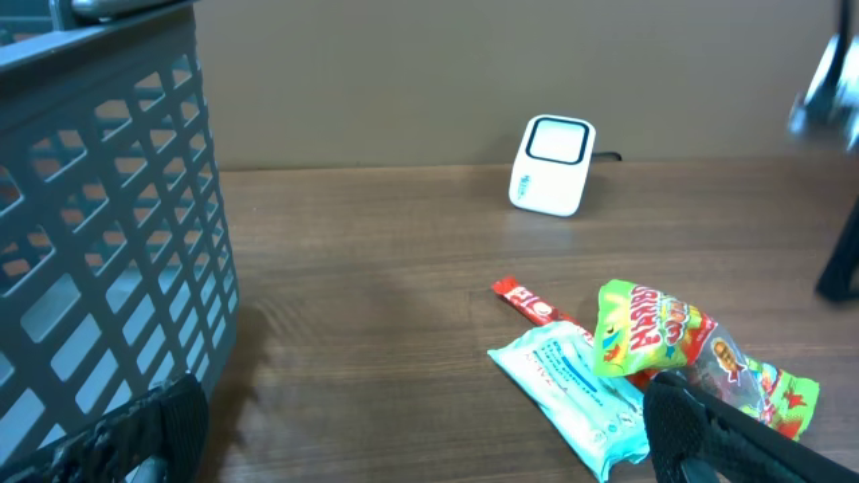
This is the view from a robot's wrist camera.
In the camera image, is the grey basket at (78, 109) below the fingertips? No
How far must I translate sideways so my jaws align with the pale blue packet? 4.5 inches to the right
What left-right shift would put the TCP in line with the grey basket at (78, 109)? 5.4 inches to the left
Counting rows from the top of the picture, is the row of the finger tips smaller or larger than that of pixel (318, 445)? Smaller
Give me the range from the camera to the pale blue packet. 12.4 inches
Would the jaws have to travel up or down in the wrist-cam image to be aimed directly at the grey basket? Up
